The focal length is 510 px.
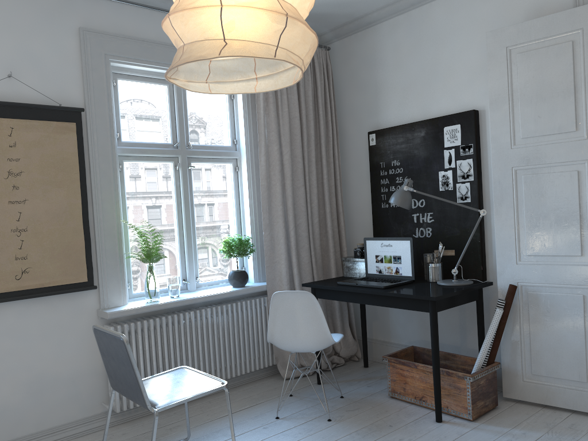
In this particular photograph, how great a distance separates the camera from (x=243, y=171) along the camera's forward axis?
406 centimetres

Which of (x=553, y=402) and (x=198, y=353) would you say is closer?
(x=553, y=402)

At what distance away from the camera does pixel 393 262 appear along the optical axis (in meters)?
3.62

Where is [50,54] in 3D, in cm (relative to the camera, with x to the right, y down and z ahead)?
(-148, -106, 309)

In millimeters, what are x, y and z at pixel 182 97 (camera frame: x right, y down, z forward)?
(-819, -977, 3754)

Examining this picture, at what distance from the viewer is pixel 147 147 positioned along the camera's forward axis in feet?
11.8

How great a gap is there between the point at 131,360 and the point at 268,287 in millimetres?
1730

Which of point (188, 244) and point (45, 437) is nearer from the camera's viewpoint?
point (45, 437)

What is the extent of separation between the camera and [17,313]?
9.70ft

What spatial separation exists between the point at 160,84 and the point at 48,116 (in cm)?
89

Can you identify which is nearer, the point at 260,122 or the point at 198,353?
the point at 198,353

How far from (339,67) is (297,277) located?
73.8 inches

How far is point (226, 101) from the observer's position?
406cm

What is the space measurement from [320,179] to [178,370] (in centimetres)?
207

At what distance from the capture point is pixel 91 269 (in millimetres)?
3192

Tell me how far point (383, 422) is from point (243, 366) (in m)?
1.19

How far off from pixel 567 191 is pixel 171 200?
261 centimetres

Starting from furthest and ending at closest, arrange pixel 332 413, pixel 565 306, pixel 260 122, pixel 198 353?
1. pixel 260 122
2. pixel 198 353
3. pixel 332 413
4. pixel 565 306

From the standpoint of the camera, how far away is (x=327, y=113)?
169 inches

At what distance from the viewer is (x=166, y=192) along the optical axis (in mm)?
3710

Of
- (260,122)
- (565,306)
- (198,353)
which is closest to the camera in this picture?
(565,306)

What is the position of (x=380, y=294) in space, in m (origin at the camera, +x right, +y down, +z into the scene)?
(0.55, 0.41, 3.22)

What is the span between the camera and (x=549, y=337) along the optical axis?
3077 mm
